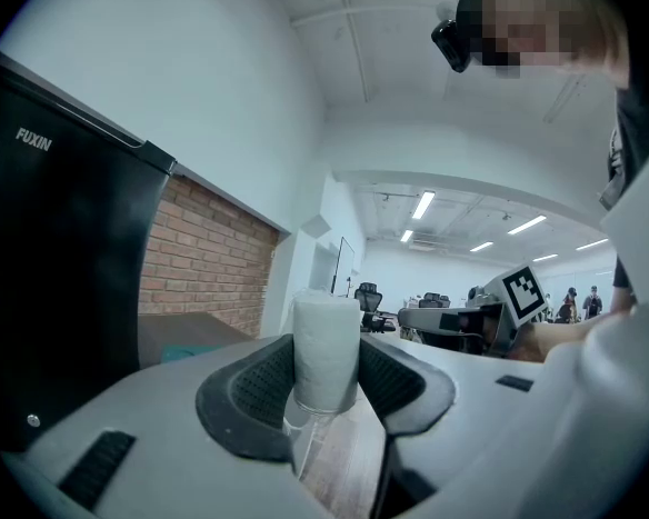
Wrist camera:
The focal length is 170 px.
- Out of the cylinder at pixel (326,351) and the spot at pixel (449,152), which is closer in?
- the cylinder at pixel (326,351)
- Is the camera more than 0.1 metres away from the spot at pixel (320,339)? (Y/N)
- N
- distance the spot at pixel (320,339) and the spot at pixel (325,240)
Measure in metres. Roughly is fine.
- 2.16 metres
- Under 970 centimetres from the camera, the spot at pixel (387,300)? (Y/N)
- Y
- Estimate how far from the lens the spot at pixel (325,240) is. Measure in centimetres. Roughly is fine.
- 222 centimetres
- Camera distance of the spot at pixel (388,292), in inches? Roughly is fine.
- 203 inches
